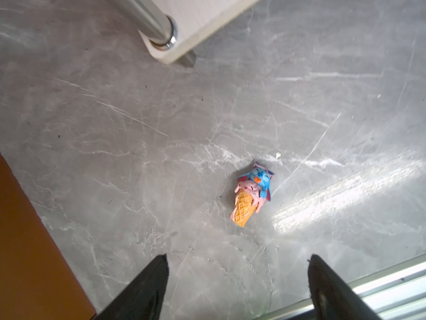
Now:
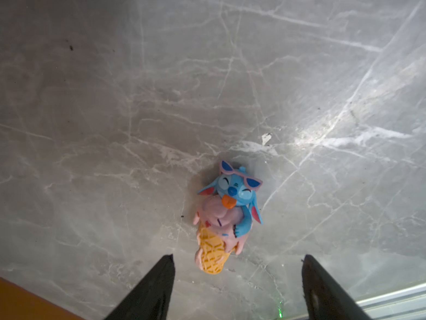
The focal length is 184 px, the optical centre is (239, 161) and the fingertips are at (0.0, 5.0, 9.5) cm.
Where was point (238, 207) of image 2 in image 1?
[260, 187]
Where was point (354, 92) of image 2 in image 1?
[318, 141]
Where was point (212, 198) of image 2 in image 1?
[247, 180]
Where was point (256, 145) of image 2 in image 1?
[273, 158]
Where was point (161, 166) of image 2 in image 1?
[220, 161]
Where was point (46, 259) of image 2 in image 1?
[103, 221]
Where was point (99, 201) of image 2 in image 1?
[173, 178]
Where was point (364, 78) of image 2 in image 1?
[322, 136]
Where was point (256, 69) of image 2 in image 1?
[278, 123]
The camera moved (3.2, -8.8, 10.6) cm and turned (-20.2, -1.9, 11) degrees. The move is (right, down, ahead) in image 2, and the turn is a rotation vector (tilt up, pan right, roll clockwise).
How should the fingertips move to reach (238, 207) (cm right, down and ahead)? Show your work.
Same point in image 1: (260, 187)
Lens distortion: small
Without the rotation = (260, 187) rotated by (20.2, 1.9, -11) degrees = (265, 116)
Disparity in y = 116 − 207 = -91 px
Pixels from centre = 116 − 161 = -45 px
Depth = (focal length × move down − pixels from centre × move ahead) ÷ disparity = (184 × (-8.8) − (-45) × 10.6) ÷ (-91) = (-1619.2 − (-477)) ÷ (-91) = -1142.2 ÷ (-91) = 12.6 cm
Right of the camera = (x − centre x) × depth ÷ focal length = (238 − 239) × 12.6 ÷ 184 = -0.1 cm
Down from the camera = (y − centre y) × depth ÷ focal length = (207 − 161) × 12.6 ÷ 184 = 3.1 cm
Offset = (right, down, depth) − fingertips = (-0.1, 3.1, 12.6) − (0.0, 5.0, 9.5) = (-0.1, -1.9, 3.1) cm
Between the fingers? no
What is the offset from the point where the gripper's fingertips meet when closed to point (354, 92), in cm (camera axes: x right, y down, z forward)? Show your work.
Same point in image 1: (318, 141)
Lens distortion: small
Without the rotation = (318, 141) rotated by (20.2, 1.9, -11) degrees = (323, 51)
Disparity in y = 51 − 92 = -41 px
Pixels from centre = 51 − 161 = -110 px
Depth = (focal length × move down − pixels from centre × move ahead) ÷ disparity = (184 × (-8.8) − (-110) × 10.6) ÷ (-41) = (-1619.2 − (-1166)) ÷ (-41) = -453.2 ÷ (-41) = 11.1 cm
Right of the camera ≈ 7.0 cm
Down from the camera ≈ -3.9 cm
Offset = (right, down, depth) − fingertips = (7.0, -3.9, 11.1) − (0.0, 5.0, 9.5) = (7.0, -8.9, 1.6) cm
Between the fingers? no
